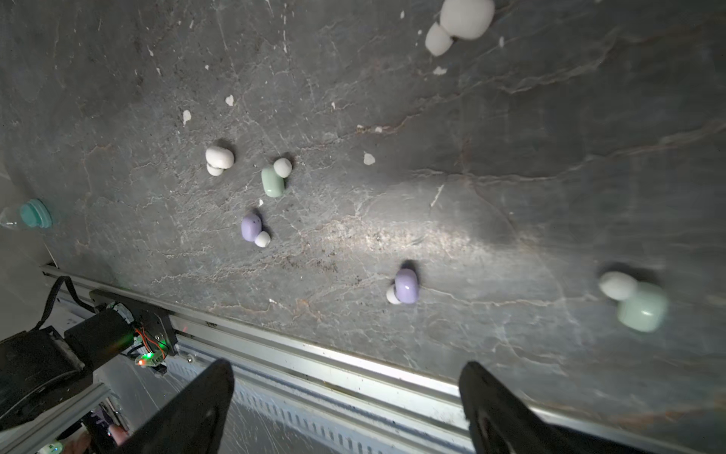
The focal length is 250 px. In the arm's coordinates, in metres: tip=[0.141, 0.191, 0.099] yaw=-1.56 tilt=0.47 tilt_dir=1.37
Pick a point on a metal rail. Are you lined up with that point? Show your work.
Metal rail: at (354, 365)
Where the gripper would land: (404, 261)
Error right in the picture ≈ -0.037 m
Error up in the picture ≈ -0.109 m
Picture right, in the arm's axes = (cos(yaw), sin(yaw)) = (cos(-1.56), sin(-1.56)) = (0.011, -1.000)
Picture up, in the arm's axes = (-sin(yaw), cos(yaw)) = (1.000, 0.011)
Move = error right · picture right + error up · picture up = -0.037 · (0.011, -1.000) + (-0.109) · (1.000, 0.011) = (-0.109, 0.036) m
Target = tip + move = (0.141, 0.191) + (-0.109, 0.036) = (0.032, 0.227) m
Length of the move = √((-0.109)² + 0.036²) = 0.115 m
Lined up (within 0.02 m)? 0.115 ≥ 0.02, so no
